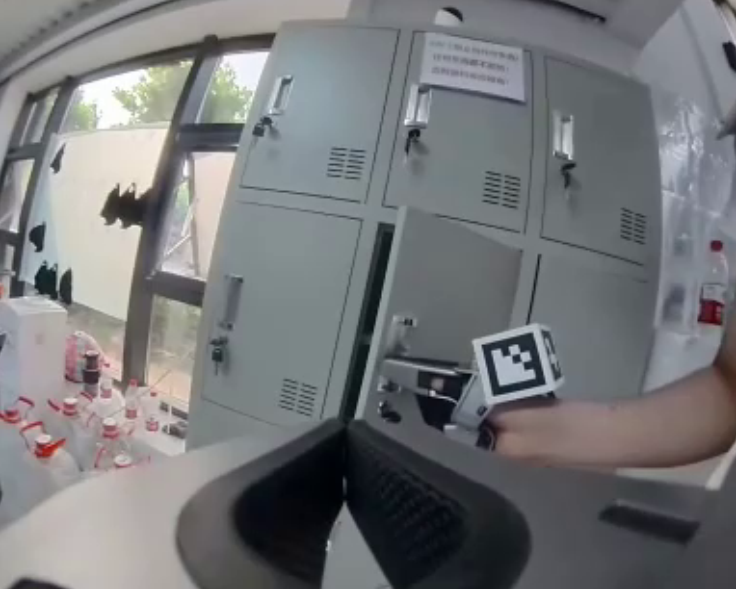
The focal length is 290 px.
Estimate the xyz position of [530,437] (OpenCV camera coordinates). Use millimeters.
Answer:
(164, 143, 261)

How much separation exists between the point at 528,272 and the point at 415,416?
324 millimetres

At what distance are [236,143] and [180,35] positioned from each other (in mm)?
985

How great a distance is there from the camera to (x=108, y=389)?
1.188 metres

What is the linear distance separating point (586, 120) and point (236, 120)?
161.0 cm

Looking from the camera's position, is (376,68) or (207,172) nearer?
(376,68)

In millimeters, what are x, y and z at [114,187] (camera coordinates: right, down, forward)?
(-1611, -680, 1406)

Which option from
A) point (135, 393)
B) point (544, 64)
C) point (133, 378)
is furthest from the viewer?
point (133, 378)

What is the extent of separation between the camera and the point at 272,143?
0.532 meters

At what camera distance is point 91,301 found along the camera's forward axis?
143.3 cm

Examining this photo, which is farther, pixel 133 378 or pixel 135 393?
pixel 133 378

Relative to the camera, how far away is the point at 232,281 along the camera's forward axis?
0.538 meters

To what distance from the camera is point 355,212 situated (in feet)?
1.700

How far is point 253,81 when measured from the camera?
4.470ft

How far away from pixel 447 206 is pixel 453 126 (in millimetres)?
165

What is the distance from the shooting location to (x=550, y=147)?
1.593 feet

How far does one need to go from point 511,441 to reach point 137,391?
5.204ft

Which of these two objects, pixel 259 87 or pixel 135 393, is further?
pixel 135 393

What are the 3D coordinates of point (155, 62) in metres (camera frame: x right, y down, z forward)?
(-1.450, -1.620, 1.372)

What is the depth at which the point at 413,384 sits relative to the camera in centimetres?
32.4

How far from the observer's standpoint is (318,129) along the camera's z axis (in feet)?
1.718

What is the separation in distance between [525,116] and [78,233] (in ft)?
8.203

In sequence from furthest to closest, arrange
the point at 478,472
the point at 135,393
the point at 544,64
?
the point at 135,393 → the point at 544,64 → the point at 478,472
